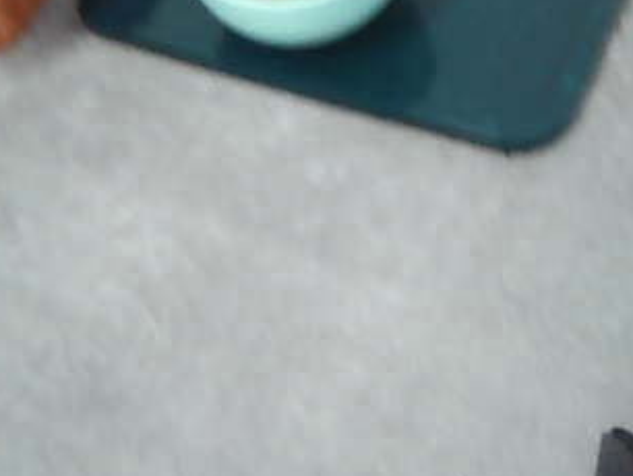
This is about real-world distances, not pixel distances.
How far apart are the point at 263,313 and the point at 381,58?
143 millimetres

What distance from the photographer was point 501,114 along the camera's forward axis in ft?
1.400

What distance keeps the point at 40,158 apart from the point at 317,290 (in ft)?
0.528

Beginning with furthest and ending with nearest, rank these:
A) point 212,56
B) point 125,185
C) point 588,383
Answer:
point 212,56 > point 125,185 > point 588,383

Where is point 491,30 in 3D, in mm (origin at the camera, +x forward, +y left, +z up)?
(453, -83, 100)

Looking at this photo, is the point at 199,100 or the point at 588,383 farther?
the point at 199,100

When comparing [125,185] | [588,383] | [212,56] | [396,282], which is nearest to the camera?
[588,383]

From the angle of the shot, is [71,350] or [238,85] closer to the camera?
[71,350]

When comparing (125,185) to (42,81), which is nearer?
(125,185)

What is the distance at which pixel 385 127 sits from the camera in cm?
43.8

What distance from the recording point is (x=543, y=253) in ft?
1.293

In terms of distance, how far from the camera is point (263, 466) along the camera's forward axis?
0.363m

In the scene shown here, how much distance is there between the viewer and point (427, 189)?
16.42 inches

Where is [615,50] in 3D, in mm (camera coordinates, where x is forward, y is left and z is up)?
(442, -137, 86)

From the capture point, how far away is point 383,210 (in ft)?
1.361

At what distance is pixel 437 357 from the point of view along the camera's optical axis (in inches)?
14.85

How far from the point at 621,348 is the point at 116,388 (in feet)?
0.666

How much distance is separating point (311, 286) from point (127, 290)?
8.3 cm

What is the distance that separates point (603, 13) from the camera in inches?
17.56

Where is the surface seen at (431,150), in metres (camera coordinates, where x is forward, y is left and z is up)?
(0.428, -0.052, 0.040)

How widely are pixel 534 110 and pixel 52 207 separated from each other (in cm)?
22.8

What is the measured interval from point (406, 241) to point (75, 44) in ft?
0.707

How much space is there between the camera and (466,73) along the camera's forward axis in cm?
44.2
